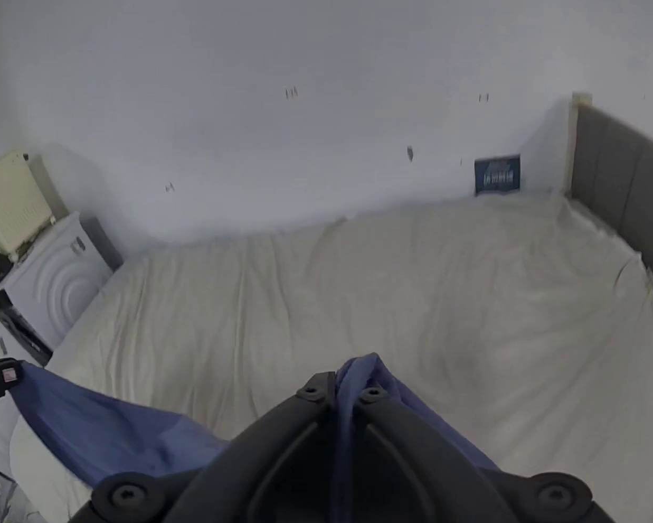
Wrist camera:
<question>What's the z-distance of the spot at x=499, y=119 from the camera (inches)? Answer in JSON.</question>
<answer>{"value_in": 31.3}</answer>
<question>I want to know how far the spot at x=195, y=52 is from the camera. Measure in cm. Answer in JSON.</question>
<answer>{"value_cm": 78.2}</answer>
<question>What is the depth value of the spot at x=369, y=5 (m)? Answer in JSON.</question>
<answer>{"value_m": 0.647}</answer>
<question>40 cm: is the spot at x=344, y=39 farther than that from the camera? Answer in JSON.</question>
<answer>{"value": true}</answer>
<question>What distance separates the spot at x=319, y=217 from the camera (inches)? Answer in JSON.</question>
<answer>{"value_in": 44.6}</answer>
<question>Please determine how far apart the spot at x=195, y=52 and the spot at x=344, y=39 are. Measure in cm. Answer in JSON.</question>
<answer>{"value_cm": 50.3}</answer>
